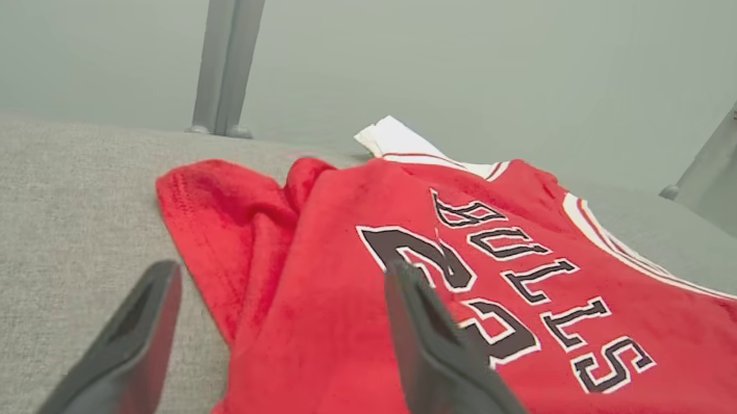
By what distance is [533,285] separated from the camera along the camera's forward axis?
12.77 inches

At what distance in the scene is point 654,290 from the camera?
360 mm

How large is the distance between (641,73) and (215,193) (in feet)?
3.19

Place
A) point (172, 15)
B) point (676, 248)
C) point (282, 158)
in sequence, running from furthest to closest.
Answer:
1. point (172, 15)
2. point (676, 248)
3. point (282, 158)

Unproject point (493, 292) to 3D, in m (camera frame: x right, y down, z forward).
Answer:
(0.069, 0.049, 0.302)

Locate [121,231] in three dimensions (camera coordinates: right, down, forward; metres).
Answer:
(-0.128, 0.012, 0.247)

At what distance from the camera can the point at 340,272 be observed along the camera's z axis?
24.1 cm

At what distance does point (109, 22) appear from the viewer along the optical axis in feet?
1.95

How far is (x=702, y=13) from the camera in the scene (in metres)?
1.01

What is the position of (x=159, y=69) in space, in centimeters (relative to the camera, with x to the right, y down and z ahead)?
(-27.4, -18.5, 64.9)

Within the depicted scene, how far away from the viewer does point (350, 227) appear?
27.3 cm

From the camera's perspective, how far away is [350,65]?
30.46 inches

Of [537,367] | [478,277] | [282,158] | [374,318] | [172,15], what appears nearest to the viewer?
[374,318]

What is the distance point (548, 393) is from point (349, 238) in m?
0.12

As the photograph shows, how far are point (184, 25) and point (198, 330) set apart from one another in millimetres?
540

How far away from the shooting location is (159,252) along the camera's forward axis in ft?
0.80

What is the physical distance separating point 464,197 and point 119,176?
0.24 m

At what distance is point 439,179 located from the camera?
0.40m

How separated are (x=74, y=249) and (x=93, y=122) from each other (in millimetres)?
493

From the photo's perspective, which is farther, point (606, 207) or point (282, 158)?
point (606, 207)

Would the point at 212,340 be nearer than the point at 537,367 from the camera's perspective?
Yes

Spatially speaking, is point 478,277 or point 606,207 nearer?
point 478,277

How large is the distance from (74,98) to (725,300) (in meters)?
0.69
